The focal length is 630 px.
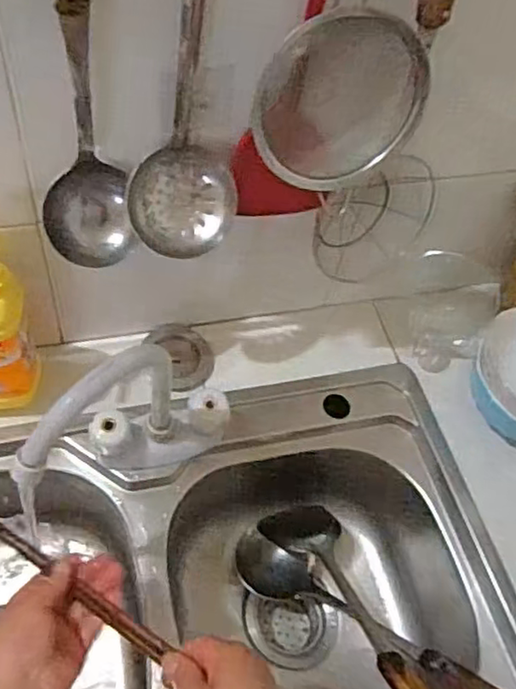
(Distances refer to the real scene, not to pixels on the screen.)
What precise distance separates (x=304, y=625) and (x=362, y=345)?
357 mm

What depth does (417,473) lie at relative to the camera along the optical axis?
2.376 feet

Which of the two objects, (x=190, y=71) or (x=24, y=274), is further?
(x=24, y=274)

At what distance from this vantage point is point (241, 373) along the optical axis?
0.75 meters

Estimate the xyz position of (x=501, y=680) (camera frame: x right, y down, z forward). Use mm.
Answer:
(222, 310, 629)

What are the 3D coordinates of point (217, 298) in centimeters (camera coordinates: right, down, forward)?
(-5.3, -5.9, 79.0)

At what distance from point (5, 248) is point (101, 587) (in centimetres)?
33.7

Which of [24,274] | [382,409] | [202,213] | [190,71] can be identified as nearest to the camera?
[190,71]

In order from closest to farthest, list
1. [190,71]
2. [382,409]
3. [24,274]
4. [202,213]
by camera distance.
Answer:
[190,71] < [202,213] < [24,274] < [382,409]

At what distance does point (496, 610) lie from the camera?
648 millimetres

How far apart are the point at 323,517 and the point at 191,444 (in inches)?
7.77

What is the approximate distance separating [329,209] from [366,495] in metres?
0.38

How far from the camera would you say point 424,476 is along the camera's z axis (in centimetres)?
72.2

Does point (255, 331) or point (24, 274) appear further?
point (255, 331)

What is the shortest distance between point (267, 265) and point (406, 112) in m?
0.32

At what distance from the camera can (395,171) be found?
0.65m

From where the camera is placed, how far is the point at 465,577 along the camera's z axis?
2.205ft

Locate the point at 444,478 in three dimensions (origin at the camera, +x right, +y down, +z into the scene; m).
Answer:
(0.197, 0.143, 0.714)

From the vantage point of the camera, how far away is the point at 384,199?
66.5 cm

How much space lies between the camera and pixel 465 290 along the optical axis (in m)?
0.83

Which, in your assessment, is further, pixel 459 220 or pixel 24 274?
pixel 459 220

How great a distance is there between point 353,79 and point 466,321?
419mm

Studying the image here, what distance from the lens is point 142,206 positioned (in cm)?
53.4
